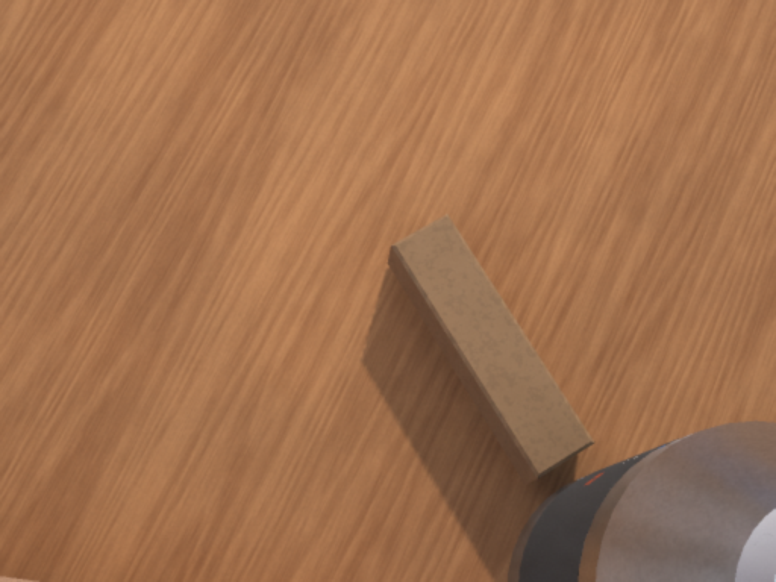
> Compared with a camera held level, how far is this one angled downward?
75 deg
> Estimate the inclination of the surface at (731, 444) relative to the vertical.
32 deg
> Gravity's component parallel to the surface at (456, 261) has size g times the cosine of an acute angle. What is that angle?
90 deg
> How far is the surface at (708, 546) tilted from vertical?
32 deg
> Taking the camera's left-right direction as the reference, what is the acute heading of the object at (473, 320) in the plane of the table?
59 deg
